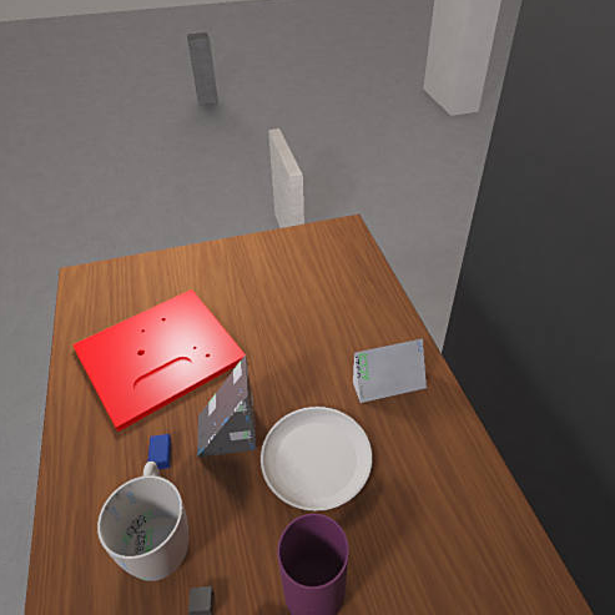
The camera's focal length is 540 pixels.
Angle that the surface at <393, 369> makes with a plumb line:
28°
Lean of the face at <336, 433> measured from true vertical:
88°
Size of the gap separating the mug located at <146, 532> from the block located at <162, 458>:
2.8 cm
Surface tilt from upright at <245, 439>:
0°
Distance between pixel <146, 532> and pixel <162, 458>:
8.5 cm
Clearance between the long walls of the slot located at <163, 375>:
3.6 cm
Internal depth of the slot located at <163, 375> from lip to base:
0.5 cm
